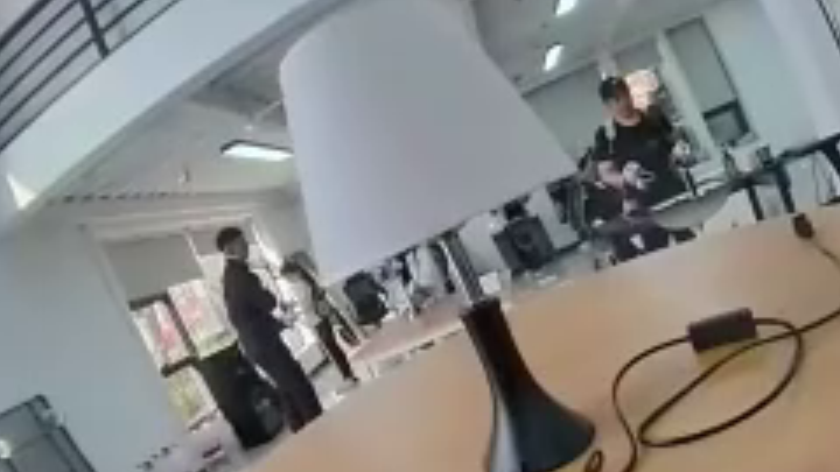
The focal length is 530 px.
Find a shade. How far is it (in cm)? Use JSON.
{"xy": [411, 138], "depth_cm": 31.2}
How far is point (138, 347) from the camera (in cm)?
459.4
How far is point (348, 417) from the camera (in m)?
0.78
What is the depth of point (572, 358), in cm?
60.0
